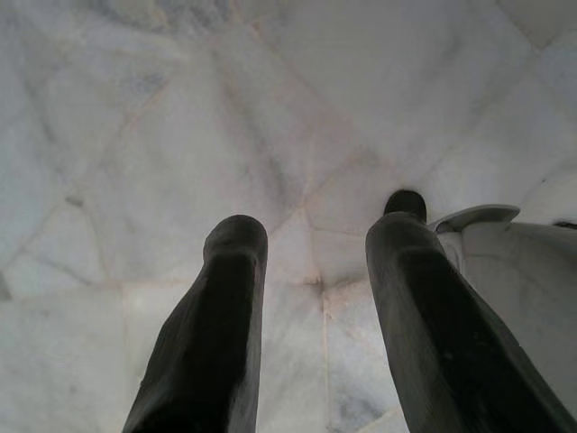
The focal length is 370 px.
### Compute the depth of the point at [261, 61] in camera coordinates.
~584 mm

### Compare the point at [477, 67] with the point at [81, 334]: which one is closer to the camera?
the point at [477, 67]

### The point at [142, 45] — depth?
~601 mm

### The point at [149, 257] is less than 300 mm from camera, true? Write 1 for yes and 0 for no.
0

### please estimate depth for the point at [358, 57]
~569 mm

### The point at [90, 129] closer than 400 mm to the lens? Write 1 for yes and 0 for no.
0

